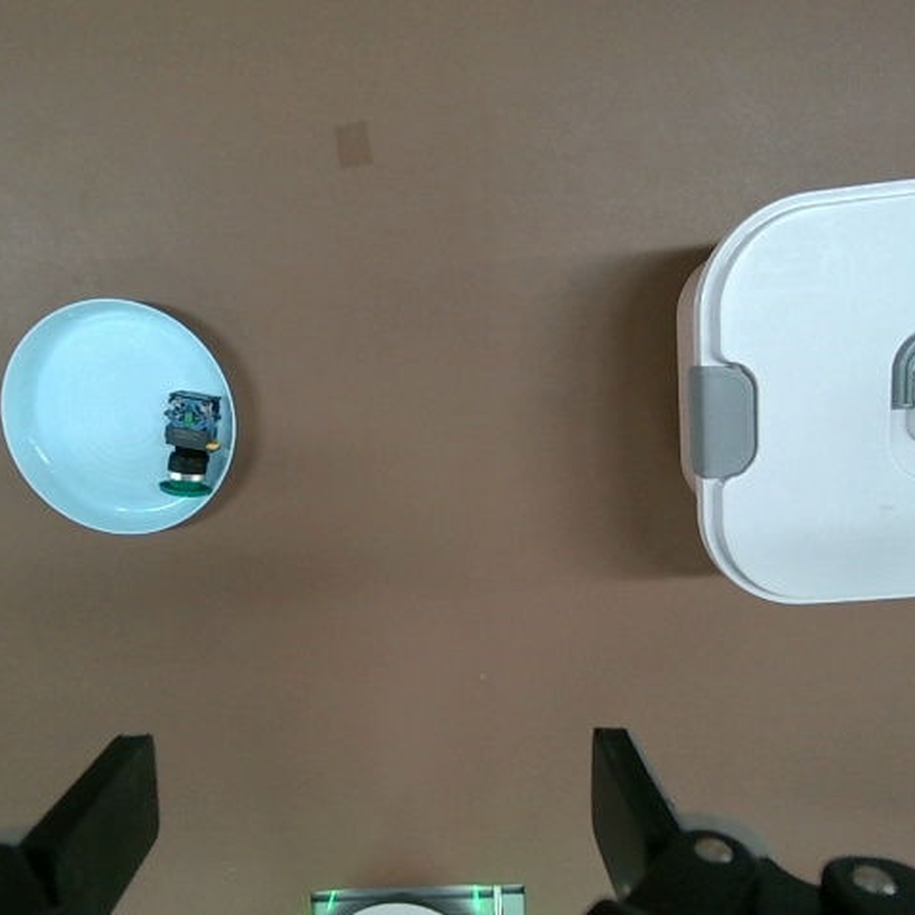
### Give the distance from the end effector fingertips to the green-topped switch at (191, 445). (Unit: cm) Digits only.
43.6

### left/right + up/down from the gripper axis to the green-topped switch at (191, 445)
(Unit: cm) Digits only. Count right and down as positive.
[-16.8, -4.3]

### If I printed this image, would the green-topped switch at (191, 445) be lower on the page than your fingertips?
no

